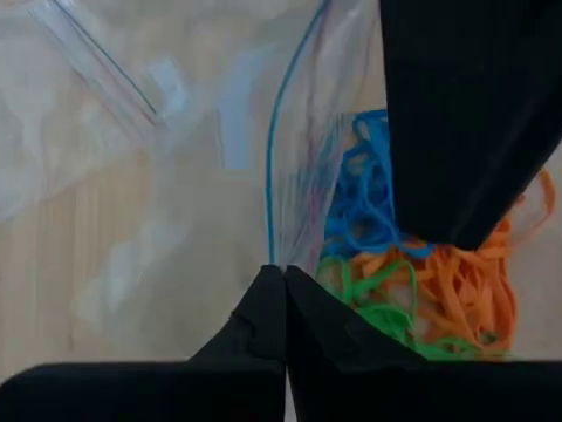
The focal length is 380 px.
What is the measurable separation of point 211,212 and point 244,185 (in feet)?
0.100

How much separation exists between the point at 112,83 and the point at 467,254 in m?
0.278

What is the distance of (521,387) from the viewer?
0.124 ft

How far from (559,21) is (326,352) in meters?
0.067

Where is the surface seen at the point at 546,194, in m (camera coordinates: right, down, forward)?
(0.194, -0.012, 0.291)

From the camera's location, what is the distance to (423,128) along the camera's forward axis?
0.269 feet

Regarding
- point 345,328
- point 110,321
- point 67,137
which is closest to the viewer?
point 345,328

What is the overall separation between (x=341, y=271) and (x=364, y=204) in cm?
4.7

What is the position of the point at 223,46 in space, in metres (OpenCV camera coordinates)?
(-0.047, -0.132, 0.301)

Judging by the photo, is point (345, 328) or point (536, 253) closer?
point (345, 328)

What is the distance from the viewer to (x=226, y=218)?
0.264 m

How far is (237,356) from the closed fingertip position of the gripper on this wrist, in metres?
0.053

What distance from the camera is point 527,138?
0.277ft

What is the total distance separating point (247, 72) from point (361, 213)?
0.142 metres

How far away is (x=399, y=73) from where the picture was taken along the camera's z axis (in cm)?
8.2

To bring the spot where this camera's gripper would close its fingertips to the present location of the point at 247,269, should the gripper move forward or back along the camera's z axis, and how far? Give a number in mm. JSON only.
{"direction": "forward", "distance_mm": 146}

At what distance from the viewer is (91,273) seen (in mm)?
245

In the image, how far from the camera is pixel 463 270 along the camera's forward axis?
25.1cm

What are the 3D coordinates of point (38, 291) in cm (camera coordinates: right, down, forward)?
(-16.1, 5.3, 23.8)

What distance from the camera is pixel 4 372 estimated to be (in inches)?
8.77

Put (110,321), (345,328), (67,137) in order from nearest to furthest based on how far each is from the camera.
(345,328)
(110,321)
(67,137)

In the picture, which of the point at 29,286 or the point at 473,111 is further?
the point at 29,286

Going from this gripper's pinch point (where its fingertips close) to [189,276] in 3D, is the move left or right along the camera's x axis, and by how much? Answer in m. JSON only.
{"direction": "left", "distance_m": 0.064}

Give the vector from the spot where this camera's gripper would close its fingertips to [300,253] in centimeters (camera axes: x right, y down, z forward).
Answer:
(1.1, 0.9, 15.1)

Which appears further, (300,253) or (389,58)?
(300,253)

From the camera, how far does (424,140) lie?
0.270 feet
